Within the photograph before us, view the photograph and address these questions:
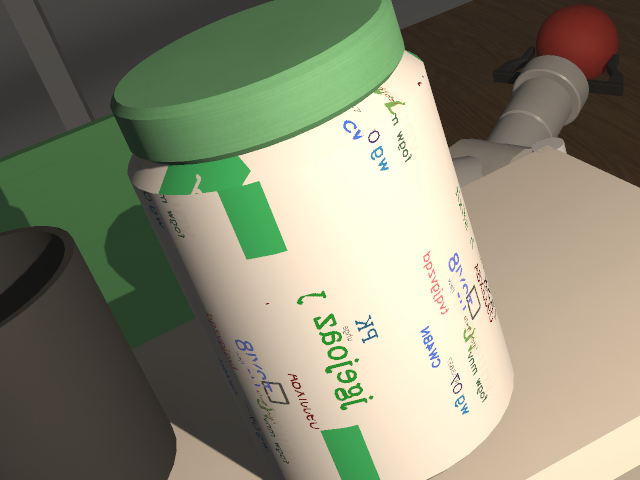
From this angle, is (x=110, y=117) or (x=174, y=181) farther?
(x=110, y=117)

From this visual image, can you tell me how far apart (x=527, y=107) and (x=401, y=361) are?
2.248ft

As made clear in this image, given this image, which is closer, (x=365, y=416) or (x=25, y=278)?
(x=365, y=416)

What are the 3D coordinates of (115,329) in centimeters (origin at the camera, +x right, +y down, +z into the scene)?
(-6.3, 2.8, 29.0)

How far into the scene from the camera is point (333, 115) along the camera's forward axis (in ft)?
0.690

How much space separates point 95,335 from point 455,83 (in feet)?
12.830

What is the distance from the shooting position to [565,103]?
900mm

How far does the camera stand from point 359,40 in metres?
0.210

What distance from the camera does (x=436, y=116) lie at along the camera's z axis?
237 mm

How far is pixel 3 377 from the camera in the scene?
25.1 centimetres

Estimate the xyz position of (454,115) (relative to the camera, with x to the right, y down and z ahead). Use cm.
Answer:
(54.2, -50.2, 376.7)

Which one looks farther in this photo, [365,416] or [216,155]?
[365,416]

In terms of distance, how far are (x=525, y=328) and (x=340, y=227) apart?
11.2cm

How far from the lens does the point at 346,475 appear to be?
0.823 feet

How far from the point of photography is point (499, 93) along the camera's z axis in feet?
12.496

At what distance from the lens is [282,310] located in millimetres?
226

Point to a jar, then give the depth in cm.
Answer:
(320, 237), 21.6 cm

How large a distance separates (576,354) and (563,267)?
0.049 metres
